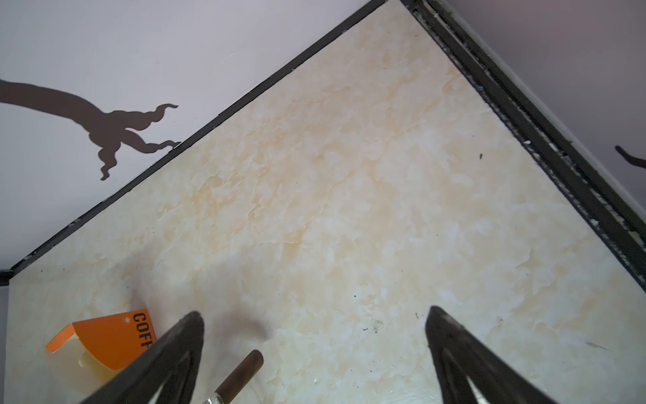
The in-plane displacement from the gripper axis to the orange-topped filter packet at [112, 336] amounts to 305mm left and 252mm down.
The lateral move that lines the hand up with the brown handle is 86mm left.
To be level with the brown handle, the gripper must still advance 92mm.
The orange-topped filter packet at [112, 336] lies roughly 426mm from the fingertips.
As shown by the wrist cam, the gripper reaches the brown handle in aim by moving down.
